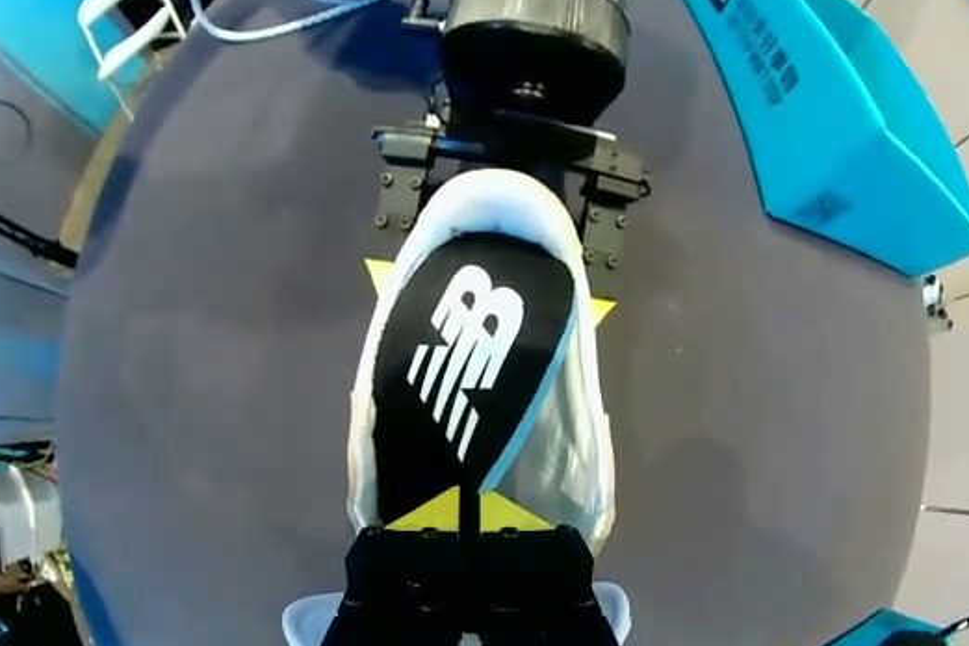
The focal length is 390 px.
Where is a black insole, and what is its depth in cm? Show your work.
Location: (479, 370)
Edge pixels: (379, 346), (525, 415)
Size in the image = √((525 - 379)² + (415 - 346)²) = 161 px
Actual size ≈ 4.7 cm
Depth = focal length × actual size / size in the image = 390 × 4.7 / 161 = 11.4 cm
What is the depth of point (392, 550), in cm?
8.0
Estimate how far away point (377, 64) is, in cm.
25.9
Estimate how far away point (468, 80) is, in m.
0.12
